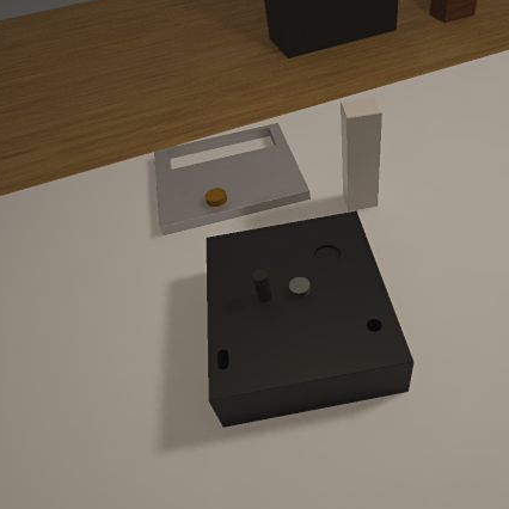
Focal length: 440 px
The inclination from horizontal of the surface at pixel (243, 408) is 90°.
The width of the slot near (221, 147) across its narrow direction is 2 inches.
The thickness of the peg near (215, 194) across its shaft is 1 inch.
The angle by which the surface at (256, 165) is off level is 0°.
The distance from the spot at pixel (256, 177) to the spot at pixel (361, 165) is 6 inches.
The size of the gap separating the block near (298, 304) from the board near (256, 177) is 3 inches.
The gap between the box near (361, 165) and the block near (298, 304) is 2 inches.
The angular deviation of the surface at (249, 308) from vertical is 90°.
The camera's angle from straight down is 45°.
